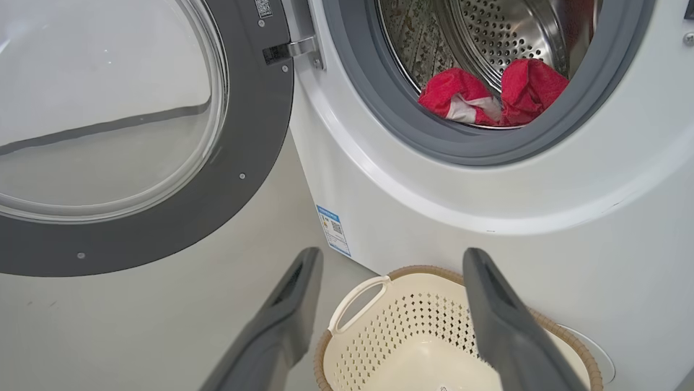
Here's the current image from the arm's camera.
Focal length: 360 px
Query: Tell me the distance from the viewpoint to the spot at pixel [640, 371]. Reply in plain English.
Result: Along the camera's viewing axis, the spot at pixel [640, 371] is 34.1 cm out.
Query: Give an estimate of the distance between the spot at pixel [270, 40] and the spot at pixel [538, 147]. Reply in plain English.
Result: Straight-line distance, the spot at pixel [270, 40] to the spot at pixel [538, 147]: 33.8 cm.
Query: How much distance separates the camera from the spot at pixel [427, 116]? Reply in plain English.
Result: The spot at pixel [427, 116] appears at a camera distance of 47.9 cm.
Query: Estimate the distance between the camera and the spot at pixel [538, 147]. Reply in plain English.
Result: From the viewpoint of this photo, the spot at pixel [538, 147] is 33.1 cm away.
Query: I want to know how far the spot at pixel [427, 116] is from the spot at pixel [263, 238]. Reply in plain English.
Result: The actual distance between the spot at pixel [427, 116] and the spot at pixel [263, 238] is close to 56.6 cm.
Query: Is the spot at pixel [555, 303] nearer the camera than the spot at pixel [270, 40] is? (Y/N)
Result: Y.
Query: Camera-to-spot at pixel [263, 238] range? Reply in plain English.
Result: The spot at pixel [263, 238] appears at a camera distance of 89.8 cm.
